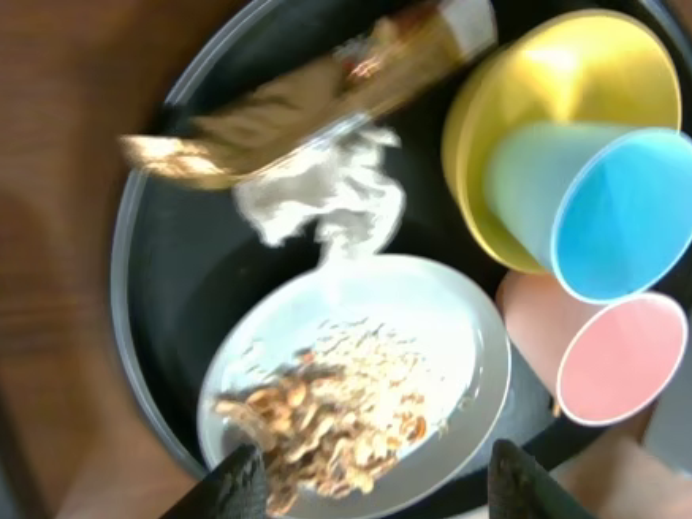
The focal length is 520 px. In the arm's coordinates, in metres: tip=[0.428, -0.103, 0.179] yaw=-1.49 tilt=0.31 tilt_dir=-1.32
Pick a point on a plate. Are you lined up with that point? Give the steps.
Plate: pixel (399, 291)
Where the gripper would land: (272, 226)
Gap right in the picture ≈ 0.069 m
Gap up in the picture ≈ -0.049 m
Picture right, in the arm's axes = (cos(yaw), sin(yaw)) = (cos(-1.49), sin(-1.49)) = (0.081, -0.997)
Picture up, in the arm's axes = (-sin(yaw), cos(yaw)) = (0.997, 0.081)
Move = gap right × picture right + gap up × picture up = 0.069 × (0.081, -0.997) + (-0.049) × (0.997, 0.081) = (-0.043, -0.073) m
New position = tip + move = (0.428, -0.103) + (-0.043, -0.073) = (0.385, -0.176) m
Length of the move = √((-0.043)² + (-0.073)²) = 0.085 m
Lined up (within 0.02 m)? 0.085 ≥ 0.02, so no
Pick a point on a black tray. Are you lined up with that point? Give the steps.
Black tray: pixel (195, 269)
Where the gripper would land: (272, 226)
Gap right in the picture ≈ -0.037 m
Gap up in the picture ≈ -0.026 m
Picture right, in the arm's axes = (cos(yaw), sin(yaw)) = (cos(-1.49), sin(-1.49)) = (0.081, -0.997)
Picture up, in the arm's axes = (-sin(yaw), cos(yaw)) = (0.997, 0.081)
Move = gap right × picture right + gap up × picture up = -0.037 × (0.081, -0.997) + (-0.026) × (0.997, 0.081) = (-0.029, 0.035) m
New position = tip + move = (0.428, -0.103) + (-0.029, 0.035) = (0.399, -0.068) m
Length of the move = √((-0.029)² + 0.035²) = 0.045 m
Lined up (within 0.02 m)? 0.045 ≥ 0.02, so no
